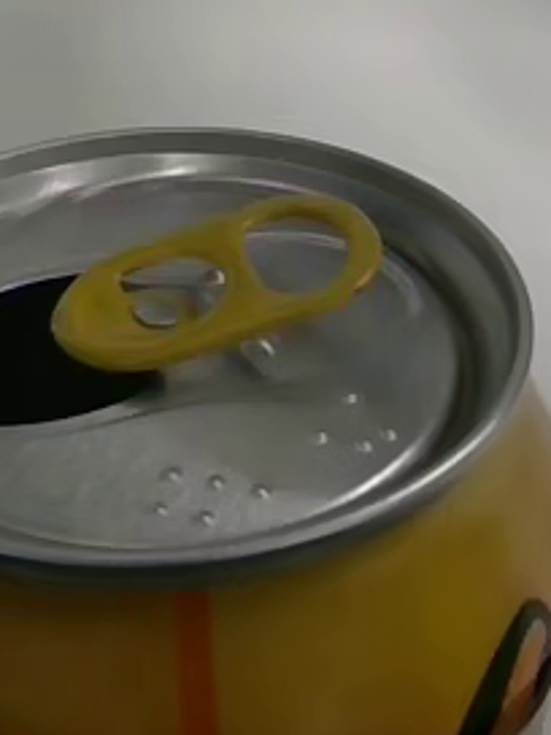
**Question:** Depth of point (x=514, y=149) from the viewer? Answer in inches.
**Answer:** approx. 15.1 in

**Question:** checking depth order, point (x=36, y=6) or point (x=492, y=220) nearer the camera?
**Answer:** point (x=492, y=220)

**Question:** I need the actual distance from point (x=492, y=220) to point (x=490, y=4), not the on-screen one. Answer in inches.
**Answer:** approx. 8.6 in

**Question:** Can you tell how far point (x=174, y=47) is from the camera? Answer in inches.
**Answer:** approx. 18.0 in

